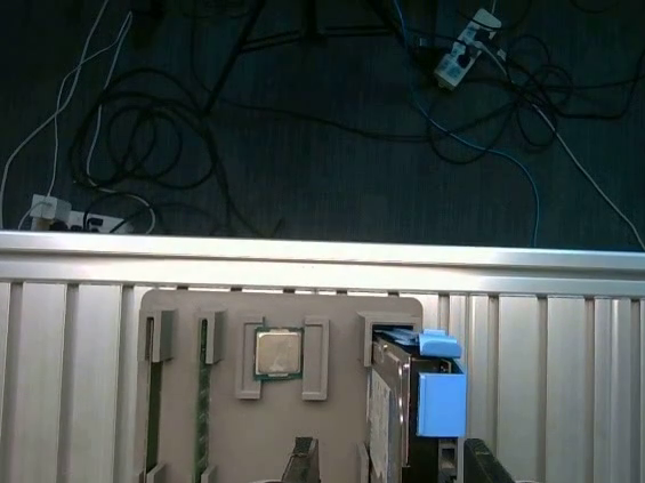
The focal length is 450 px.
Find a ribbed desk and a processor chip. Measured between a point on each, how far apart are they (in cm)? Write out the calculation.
Ribbed desk: at (572, 377), depth ≈ 35.5 cm
Processor chip: at (276, 353), depth ≈ 32.2 cm
Gap across the image ≈ 22.8 cm
Depth gap = 35.5 - 32.2 = 3.3 cm
Total distance = sqrt(gap across the image^2 + depth gap^2) = sqrt(22.8^2 + 3.3^2) = 23.0 cm
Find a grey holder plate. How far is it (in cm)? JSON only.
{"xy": [182, 447], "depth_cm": 32.2}
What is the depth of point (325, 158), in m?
1.191
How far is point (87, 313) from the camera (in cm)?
33.0
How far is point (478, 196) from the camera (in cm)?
121.5
